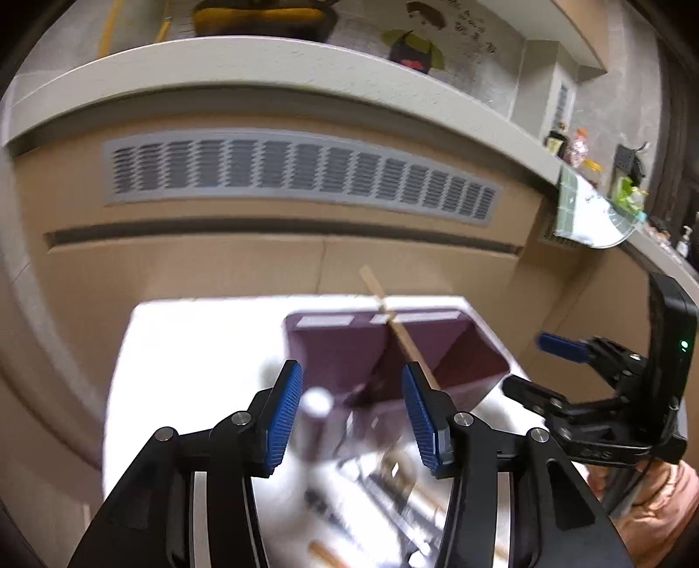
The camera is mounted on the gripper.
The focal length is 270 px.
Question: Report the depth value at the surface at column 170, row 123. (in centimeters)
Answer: 19.8

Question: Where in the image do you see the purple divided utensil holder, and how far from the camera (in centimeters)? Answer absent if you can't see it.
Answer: column 459, row 350, 26.4 cm

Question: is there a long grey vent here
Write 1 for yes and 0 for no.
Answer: 1

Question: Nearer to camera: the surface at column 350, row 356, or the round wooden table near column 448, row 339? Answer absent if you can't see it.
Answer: absent

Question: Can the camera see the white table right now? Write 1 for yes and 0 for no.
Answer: 1

